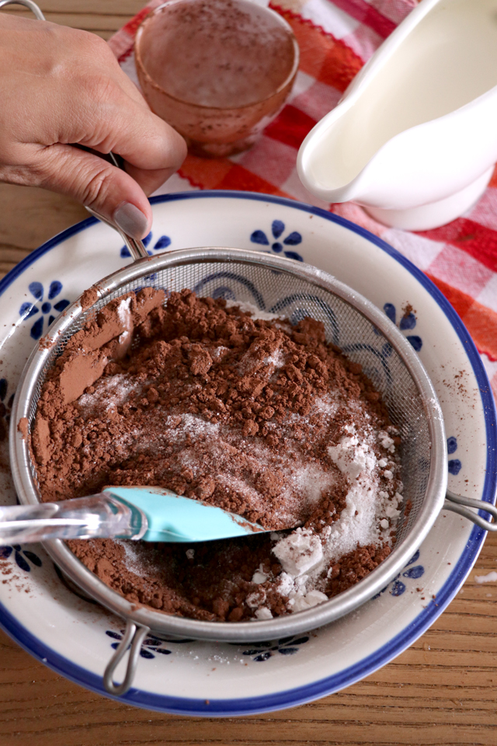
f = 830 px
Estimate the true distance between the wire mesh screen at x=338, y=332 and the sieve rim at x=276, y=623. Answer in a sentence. The distance is about 5.9 inches.
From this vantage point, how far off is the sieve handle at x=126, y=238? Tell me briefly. Roughly 15.5 inches.
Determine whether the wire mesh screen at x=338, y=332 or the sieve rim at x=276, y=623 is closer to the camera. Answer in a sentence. Pretty sure it's the sieve rim.
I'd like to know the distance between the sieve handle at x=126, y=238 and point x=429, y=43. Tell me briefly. approx 6.9 inches
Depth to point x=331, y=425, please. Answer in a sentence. The depth is 14.5 inches.
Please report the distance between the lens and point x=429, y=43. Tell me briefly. About 15.9 inches from the camera.
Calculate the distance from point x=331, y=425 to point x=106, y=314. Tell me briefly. 4.5 inches
